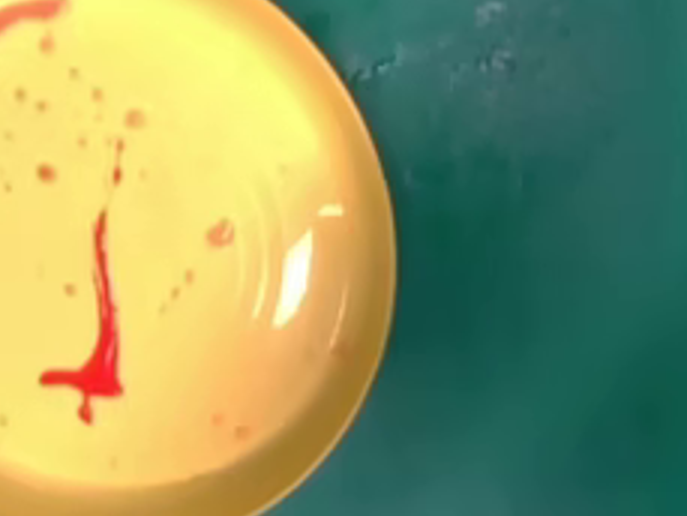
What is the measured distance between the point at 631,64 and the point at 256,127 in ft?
0.375

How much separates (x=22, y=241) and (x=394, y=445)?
13.4 cm

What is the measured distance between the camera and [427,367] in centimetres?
30.7

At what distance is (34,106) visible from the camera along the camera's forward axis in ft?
1.015

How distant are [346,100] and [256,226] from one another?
4.8cm

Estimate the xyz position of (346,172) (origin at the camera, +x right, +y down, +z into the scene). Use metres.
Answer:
(0.002, -0.026, 0.301)

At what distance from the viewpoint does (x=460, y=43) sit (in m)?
0.295

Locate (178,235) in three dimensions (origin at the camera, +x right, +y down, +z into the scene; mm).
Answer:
(-50, -7, 309)

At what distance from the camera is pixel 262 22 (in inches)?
11.73

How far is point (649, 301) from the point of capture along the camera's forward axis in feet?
0.974

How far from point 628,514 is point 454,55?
0.155 meters

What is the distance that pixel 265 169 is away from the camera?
30.4cm

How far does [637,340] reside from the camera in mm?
298

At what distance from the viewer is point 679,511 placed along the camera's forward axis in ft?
0.993

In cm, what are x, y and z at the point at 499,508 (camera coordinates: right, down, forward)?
(5.1, 8.1, 30.9)

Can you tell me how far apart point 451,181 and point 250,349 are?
0.270ft

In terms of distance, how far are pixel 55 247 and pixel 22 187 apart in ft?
0.068

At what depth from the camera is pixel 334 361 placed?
307mm
